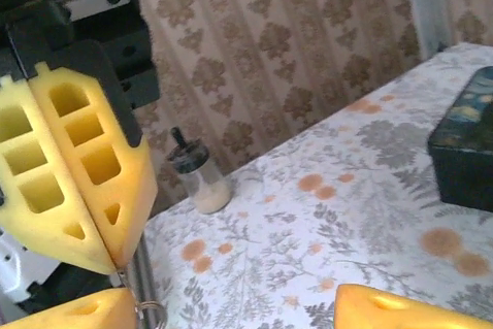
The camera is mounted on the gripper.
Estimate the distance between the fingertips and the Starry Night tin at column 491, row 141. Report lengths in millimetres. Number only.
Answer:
410
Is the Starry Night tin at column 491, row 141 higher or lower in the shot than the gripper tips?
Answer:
higher
